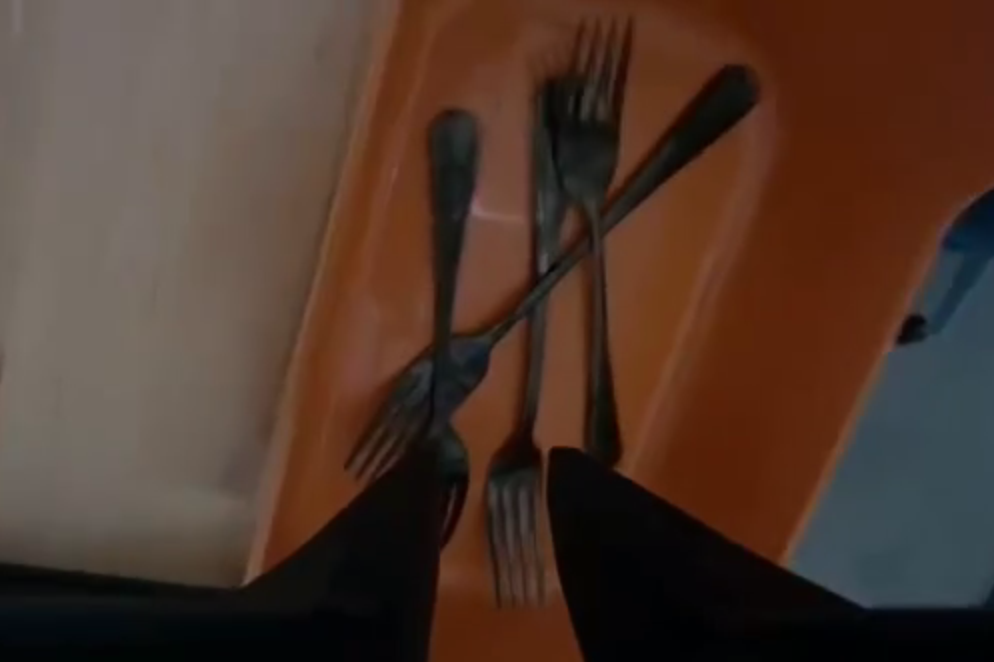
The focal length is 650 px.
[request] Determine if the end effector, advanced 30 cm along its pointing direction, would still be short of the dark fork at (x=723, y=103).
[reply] no
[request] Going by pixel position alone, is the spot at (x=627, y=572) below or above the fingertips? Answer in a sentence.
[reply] In the photo, the spot at (x=627, y=572) is below the fingertips.
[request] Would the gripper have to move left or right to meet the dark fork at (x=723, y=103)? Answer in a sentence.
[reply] To reach the dark fork at (x=723, y=103), the hand has to go right.
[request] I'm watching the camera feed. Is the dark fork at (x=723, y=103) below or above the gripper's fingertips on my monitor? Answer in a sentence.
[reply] In the picture, the dark fork at (x=723, y=103) is above the gripper's fingertips.
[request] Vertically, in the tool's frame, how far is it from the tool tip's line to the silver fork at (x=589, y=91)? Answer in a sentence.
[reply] The gripper's vertical error to the silver fork at (x=589, y=91), expressed in its own frame, is 6.9 cm up.
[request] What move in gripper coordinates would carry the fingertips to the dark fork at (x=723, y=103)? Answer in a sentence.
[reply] In the end effector's frame, the offset from the fingertips to the dark fork at (x=723, y=103) is 9.5 cm right, 6.6 cm up and 16.8 cm forward.
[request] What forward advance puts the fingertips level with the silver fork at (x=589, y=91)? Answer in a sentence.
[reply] The along-axis distance from the fingertips to the silver fork at (x=589, y=91) works out to 15.7 cm.
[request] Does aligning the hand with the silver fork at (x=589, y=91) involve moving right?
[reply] yes
